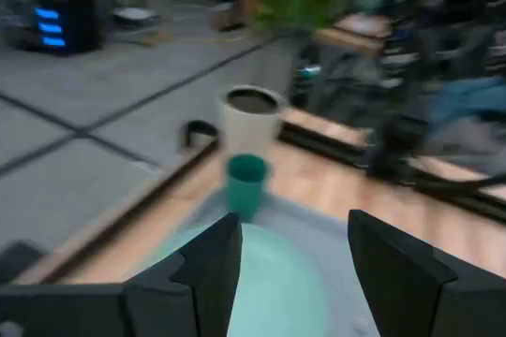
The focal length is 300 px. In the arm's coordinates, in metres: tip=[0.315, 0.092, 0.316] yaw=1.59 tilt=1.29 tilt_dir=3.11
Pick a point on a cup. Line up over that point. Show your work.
Cup: at (247, 168)
Where the gripper would land: below the picture
Offset right in the picture ≈ -0.007 m
Offset up in the picture ≈ 0.348 m
Picture right, in the arm's axes = (cos(yaw), sin(yaw)) = (cos(1.59), sin(1.59)) = (-0.019, 1.000)
Picture up, in the arm's axes = (-sin(yaw), cos(yaw)) = (-1.000, -0.019)
Move = offset right · picture right + offset up · picture up = -0.007 · (-0.019, 1.000) + 0.348 · (-1.000, -0.019) = (-0.348, -0.014) m
Goal = tip + move = (0.315, 0.092) + (-0.348, -0.014) = (-0.033, 0.078) m
Length of the move = √((-0.348)² + (-0.014)²) = 0.348 m
Lined up before the move (within 0.02 m)? 0.348 ≥ 0.02, so no
